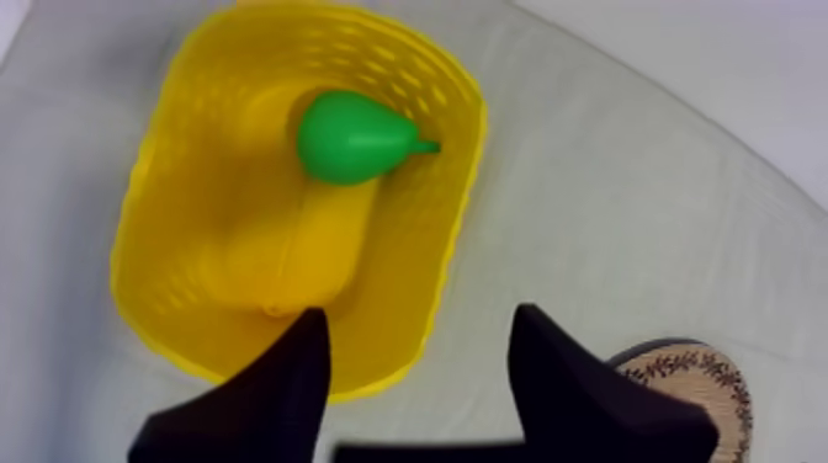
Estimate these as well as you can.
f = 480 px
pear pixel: (350, 134)
